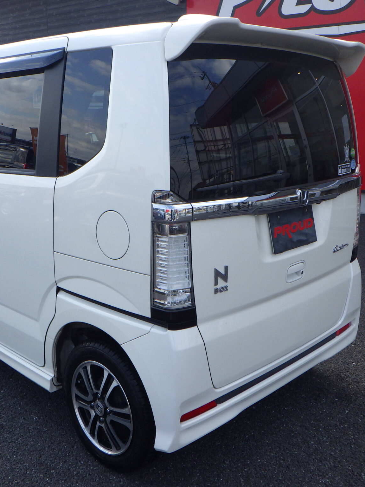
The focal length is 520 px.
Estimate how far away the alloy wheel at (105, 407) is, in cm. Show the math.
Edge pixels: (85, 360), (117, 455)
Real size ≈ 39.9 cm
Apparent size = √((117 − 85)² + (455 − 360)²) = 100 px
Distance from the camera = focal length × real size / apparent size = 520 × 39.9 / 100 = 207.5 cm
